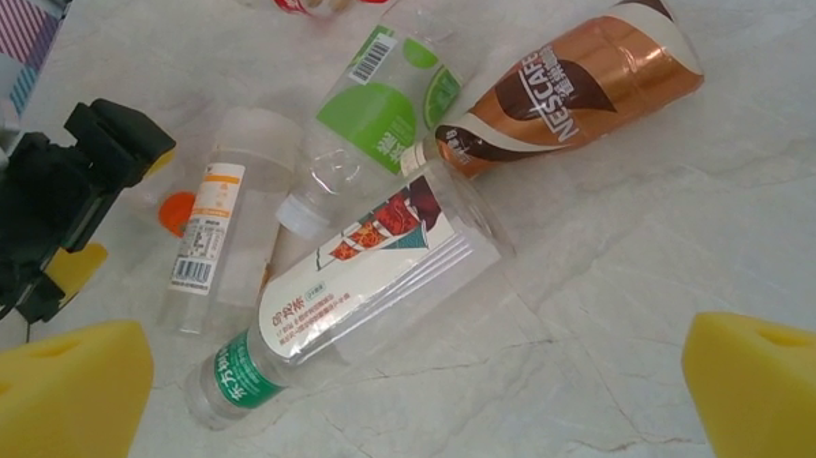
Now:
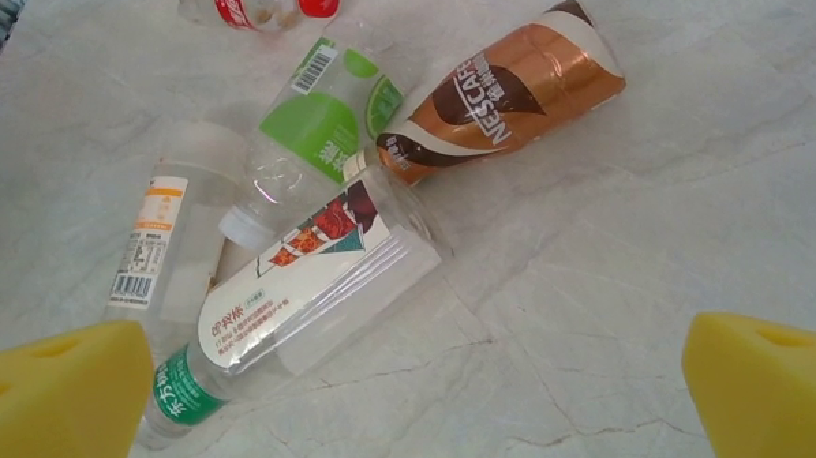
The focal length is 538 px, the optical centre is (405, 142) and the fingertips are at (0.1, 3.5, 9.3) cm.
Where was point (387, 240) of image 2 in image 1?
[451, 238]
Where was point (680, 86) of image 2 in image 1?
[761, 83]
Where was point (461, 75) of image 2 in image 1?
[528, 69]
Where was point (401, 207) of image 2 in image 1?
[463, 204]
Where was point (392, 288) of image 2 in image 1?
[452, 285]
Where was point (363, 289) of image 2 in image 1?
[425, 287]
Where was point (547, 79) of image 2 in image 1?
[620, 75]
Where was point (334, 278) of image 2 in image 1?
[396, 275]
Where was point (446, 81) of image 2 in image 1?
[511, 74]
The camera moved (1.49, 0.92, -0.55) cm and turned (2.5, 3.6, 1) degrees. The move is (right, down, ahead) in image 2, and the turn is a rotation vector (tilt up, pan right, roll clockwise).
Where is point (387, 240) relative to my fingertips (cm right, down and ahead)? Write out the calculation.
Match in image 1: (451, 238)
Lens distortion: small
Corrected for the turn = (451, 238) rotated by (-2.5, -3.6, -1) degrees = (419, 262)
Shift in x = 419 - 387 = 32 px
Pixels from centre = 419 - 405 = 14 px
Depth = (focal length * move right - pixels from centre * move ahead) / shift = (538 * 1.49 - 14 * (-0.55)) / 32 = (801.62 - (-7.7)) / 32 = 809.32 / 32 = 25.3 cm
Right of the camera = (x - centre x) * depth / focal length = (387 - 405) * 25.3 / 538 = -0.8 cm
Down from the camera = (y - centre y) * depth / focal length = (240 - 142) * 25.3 / 538 = 4.6 cm
Offset = (right, down, depth) - fingertips = (-0.8, 4.6, 25.3) - (0.1, 3.5, 9.3) = (-0.9, 1.1, 16.0) cm
Would the fingertips close on that exact spot? no
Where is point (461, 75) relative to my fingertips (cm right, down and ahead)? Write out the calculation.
Match in image 1: (528, 69)
Lens distortion: small
Corrected for the turn = (528, 69) rotated by (-2.5, -3.6, -1) degrees = (491, 92)
Shift in x = 491 - 461 = 30 px
Pixels from centre = 491 - 405 = 86 px
Depth = (focal length * move right - pixels from centre * move ahead) / shift = (538 * 1.49 - 86 * (-0.55)) / 30 = (801.62 - (-47.3)) / 30 = 848.92 / 30 = 28.3 cm
Right of the camera = (x - centre x) * depth / focal length = (461 - 405) * 28.3 / 538 = 2.9 cm
Down from the camera = (y - centre y) * depth / focal length = (75 - 142) * 28.3 / 538 = -3.5 cm
Offset = (right, down, depth) - fingertips = (2.9, -3.5, 28.3) - (0.1, 3.5, 9.3) = (2.8, -7.0, 19.0) cm
Would the fingertips close on that exact spot? no
